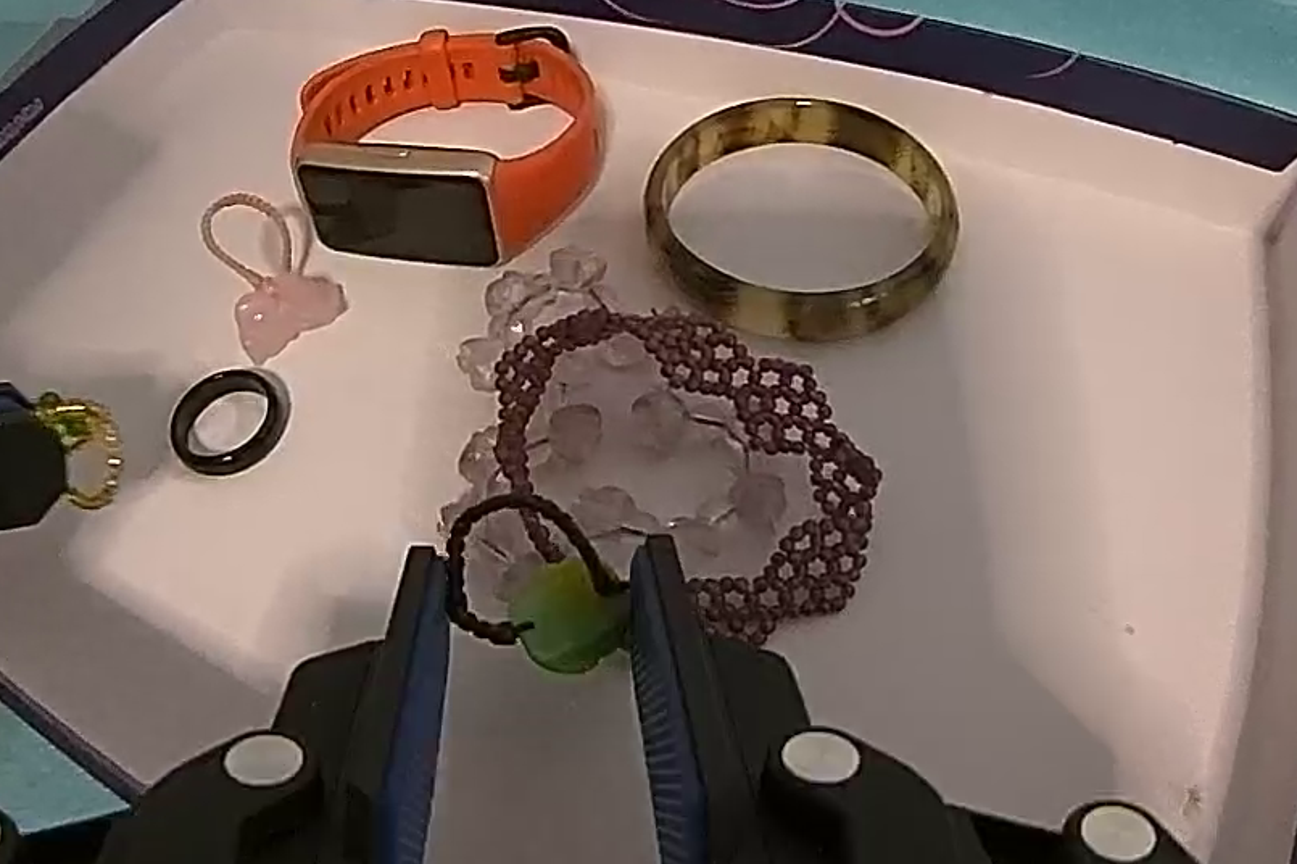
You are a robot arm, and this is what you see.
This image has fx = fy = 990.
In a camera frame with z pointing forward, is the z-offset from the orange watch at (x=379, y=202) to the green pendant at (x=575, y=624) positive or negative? negative
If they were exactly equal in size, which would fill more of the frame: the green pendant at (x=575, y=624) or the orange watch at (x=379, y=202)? the green pendant
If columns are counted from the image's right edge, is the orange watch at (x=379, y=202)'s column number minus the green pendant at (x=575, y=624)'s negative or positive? positive
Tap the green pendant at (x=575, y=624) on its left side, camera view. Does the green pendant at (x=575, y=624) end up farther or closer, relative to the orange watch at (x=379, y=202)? farther
